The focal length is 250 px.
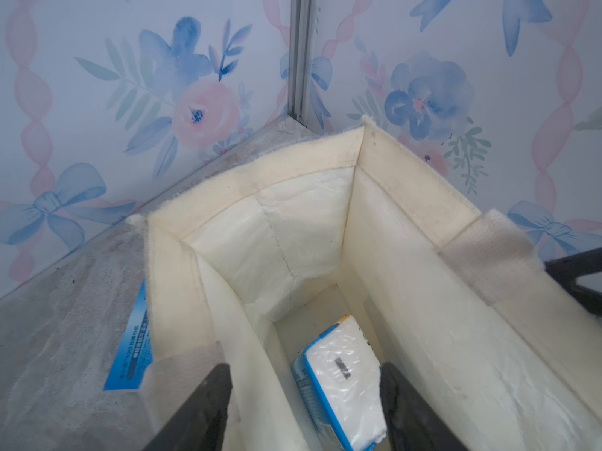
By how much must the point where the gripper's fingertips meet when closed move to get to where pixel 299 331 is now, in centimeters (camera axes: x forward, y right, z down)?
(26.8, -0.4, 9.2)

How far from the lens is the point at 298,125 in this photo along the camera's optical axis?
1.958ft

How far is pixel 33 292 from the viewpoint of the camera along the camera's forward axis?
0.369 meters

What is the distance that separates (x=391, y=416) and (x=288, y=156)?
13.7cm

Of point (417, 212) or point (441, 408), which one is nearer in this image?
point (417, 212)

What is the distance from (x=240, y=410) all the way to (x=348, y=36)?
0.556 metres

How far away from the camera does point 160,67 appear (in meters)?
0.376

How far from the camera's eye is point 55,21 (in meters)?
0.276

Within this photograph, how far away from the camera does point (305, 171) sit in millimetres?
175

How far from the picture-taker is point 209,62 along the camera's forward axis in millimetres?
427

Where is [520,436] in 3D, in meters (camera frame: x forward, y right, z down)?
(0.143, 0.129, 0.116)

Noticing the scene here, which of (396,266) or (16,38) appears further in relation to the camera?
(16,38)

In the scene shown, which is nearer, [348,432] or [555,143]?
[348,432]

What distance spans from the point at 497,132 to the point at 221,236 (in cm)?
45.3

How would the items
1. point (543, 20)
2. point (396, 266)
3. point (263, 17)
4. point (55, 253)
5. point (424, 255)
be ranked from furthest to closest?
point (263, 17) → point (55, 253) → point (543, 20) → point (396, 266) → point (424, 255)

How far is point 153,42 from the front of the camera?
0.352 metres

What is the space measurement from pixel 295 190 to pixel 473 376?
16.1cm

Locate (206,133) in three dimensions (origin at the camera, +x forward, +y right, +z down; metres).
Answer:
(0.501, -0.184, -0.169)

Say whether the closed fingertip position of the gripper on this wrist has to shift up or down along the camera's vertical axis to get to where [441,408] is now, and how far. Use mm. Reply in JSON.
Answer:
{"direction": "down", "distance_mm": 74}

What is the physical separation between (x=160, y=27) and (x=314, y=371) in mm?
444

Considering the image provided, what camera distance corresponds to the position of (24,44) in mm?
269

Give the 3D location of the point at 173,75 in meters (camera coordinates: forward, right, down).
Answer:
(0.396, -0.195, -0.216)

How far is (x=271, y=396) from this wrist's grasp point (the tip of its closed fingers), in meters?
0.076

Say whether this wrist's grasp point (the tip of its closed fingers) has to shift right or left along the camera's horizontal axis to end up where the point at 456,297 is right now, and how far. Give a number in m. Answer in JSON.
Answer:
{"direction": "right", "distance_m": 0.093}

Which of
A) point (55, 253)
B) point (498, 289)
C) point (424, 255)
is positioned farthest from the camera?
point (55, 253)

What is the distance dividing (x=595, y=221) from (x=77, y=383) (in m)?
0.756

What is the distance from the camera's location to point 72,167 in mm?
360
